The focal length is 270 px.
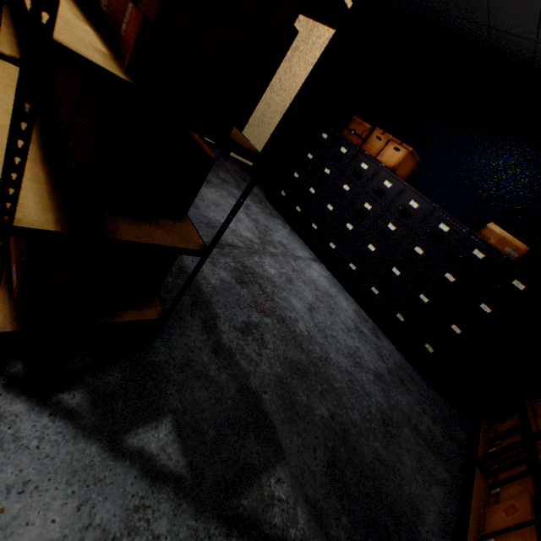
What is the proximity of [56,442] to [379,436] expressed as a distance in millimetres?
1708

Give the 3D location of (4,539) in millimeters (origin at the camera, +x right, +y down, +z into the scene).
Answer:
(-632, 640, 643)

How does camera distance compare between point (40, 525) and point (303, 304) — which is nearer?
point (40, 525)

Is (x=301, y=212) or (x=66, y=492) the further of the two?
(x=301, y=212)

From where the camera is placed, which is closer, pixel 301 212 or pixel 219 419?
pixel 219 419

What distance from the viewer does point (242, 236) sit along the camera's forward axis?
8.92 ft

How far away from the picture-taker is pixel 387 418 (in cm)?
192

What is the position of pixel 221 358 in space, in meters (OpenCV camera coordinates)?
(-0.26, 0.47, 1.43)

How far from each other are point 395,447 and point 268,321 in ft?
3.73

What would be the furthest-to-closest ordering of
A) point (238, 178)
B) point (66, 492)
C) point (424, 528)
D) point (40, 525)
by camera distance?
point (238, 178), point (424, 528), point (66, 492), point (40, 525)

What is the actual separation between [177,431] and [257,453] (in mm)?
368

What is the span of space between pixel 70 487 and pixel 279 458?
0.78 metres

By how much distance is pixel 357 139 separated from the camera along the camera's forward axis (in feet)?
11.4

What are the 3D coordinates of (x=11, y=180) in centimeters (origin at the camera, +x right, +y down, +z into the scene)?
(-55, -19, 57)

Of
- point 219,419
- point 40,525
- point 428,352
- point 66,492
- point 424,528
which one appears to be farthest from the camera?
point 428,352

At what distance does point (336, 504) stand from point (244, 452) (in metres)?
0.49

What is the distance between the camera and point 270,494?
42.3 inches

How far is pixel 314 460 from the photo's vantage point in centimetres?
131

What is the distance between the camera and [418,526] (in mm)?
1390

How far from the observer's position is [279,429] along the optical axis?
132 cm

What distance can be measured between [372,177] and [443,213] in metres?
0.90

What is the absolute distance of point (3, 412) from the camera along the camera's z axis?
798 millimetres

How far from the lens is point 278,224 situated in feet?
12.2
